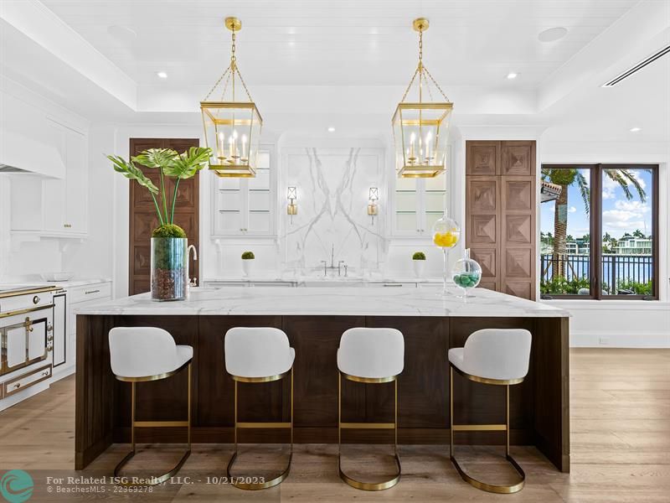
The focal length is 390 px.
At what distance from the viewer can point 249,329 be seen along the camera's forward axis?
83.5 inches

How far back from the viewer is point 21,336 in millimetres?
3271

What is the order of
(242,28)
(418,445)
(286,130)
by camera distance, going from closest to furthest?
(418,445), (242,28), (286,130)

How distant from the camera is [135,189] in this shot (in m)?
4.79

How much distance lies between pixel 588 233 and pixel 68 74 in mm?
6712

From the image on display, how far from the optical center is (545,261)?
19.3 feet

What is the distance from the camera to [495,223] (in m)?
4.90

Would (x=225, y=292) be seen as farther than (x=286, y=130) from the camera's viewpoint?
No

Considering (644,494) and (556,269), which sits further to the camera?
(556,269)

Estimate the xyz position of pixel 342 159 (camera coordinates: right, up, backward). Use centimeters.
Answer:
(12, 133, -562)

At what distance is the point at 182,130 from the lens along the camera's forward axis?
478cm

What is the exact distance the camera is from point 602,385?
12.5ft

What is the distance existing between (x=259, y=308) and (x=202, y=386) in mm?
764

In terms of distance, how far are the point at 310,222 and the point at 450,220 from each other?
2.98 meters

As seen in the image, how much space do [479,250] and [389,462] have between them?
126 inches

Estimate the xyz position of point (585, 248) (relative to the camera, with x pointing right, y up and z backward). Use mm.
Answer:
(3746, 44, -5793)

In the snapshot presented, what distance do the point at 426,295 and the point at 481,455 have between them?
1.11 meters

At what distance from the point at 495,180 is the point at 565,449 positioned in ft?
11.1

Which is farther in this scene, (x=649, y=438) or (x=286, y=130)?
(x=286, y=130)

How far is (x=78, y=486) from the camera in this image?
2141mm

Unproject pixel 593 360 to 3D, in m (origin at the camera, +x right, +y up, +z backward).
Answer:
(3.12, -1.31, -4.68)

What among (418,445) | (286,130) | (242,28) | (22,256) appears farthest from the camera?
(286,130)

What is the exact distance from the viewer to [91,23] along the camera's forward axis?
10.5 ft
